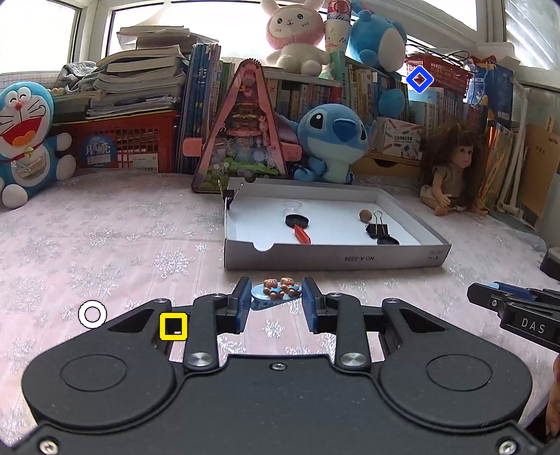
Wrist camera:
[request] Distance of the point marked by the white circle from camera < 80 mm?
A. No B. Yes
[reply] A
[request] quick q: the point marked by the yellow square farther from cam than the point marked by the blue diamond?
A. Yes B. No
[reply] B
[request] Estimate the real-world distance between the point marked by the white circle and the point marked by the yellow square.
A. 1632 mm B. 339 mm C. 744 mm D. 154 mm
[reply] D
